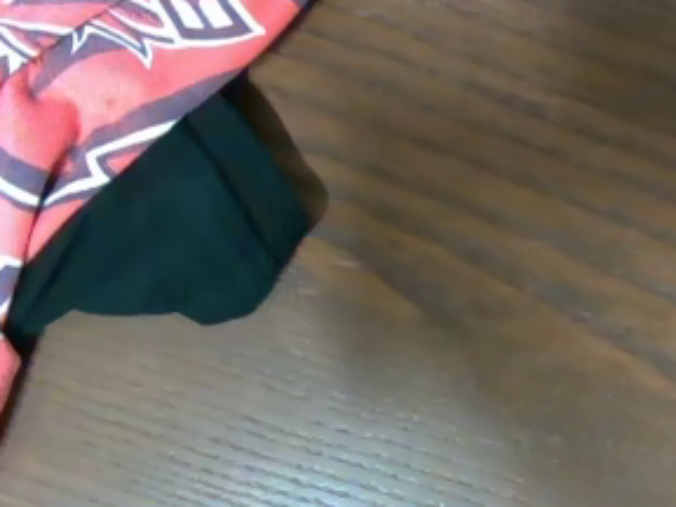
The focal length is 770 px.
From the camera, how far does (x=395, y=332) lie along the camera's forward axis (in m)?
0.210

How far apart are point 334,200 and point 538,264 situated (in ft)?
0.195

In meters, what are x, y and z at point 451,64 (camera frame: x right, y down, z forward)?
(0.033, -0.054, 0.216)

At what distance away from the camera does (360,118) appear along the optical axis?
21.8 centimetres

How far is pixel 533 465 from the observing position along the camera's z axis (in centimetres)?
20.1

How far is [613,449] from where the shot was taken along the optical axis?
198 millimetres

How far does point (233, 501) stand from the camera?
0.212 meters

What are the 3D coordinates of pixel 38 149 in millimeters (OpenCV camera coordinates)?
(-73, -26, 205)

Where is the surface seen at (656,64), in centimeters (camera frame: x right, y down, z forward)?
(9.1, -5.4, 20.8)

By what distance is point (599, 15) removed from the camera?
212mm

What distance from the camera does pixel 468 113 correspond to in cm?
21.4

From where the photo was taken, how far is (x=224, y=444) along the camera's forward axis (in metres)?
0.214

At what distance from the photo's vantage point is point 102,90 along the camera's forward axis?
8.05 inches

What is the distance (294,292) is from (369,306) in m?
0.021

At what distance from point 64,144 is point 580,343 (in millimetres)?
144

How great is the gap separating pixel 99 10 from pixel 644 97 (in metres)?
0.147

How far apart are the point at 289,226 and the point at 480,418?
7.3 centimetres

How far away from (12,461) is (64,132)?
9.0 cm

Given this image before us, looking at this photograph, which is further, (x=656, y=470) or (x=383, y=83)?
(x=383, y=83)
